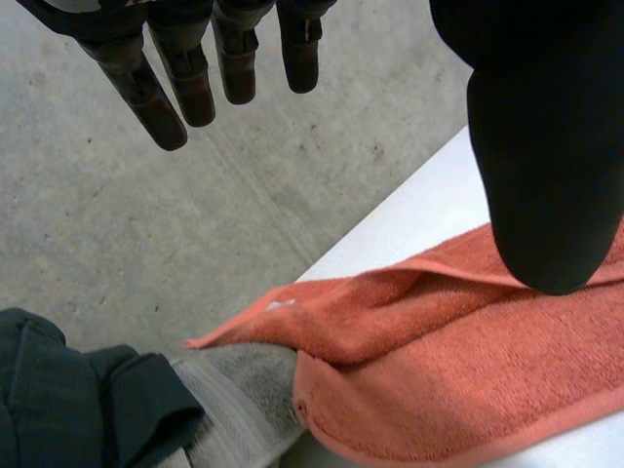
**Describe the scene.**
A black robotic hand is held above an orange towel on a white surface. Grey and dark fabric items are near the lower left. A plain grey floor can be seen beyond the white surface.

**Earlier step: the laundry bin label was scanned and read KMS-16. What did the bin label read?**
KMS-16

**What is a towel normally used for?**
It is normally used for drying things or wiping them clean.

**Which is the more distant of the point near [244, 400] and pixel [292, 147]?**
Pixel [292, 147]

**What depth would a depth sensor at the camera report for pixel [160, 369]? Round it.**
Approximately 11 in

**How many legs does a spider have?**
Eight legs

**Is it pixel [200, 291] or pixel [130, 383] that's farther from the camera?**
Pixel [200, 291]

